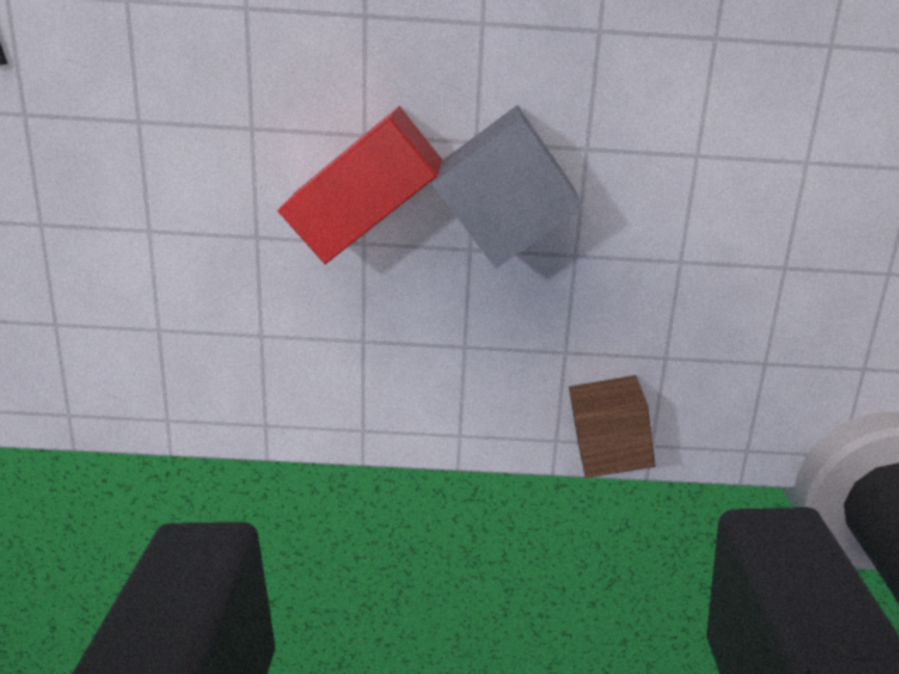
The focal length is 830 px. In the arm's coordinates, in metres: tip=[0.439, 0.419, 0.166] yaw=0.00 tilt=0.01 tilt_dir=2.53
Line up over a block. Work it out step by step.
Block: pixel (506, 187)
Where the gripper would land: (486, 188)
Error right in the picture: about 0.009 m
Error up in the picture: about 0.000 m
Picture right, in the arm's axes = (cos(yaw), sin(yaw)) = (cos(0.00), sin(0.00)) = (1.000, 0.000)
Picture up, in the arm's axes = (-sin(yaw), cos(yaw)) = (0.000, 1.000)
Move = error right * picture right + error up * picture up = 0.009 * (1.000, 0.000) + 0.000 * (0.000, 1.000) = (0.009, 0.000) m
Target = tip + move = (0.439, 0.419) + (0.009, 0.000) = (0.448, 0.419) m
Distance to move = sqrt(0.009^2 + 0.000^2) = 0.009 m
Lined up before the move (within 0.02 m)? 0.009 < 0.02, so yes
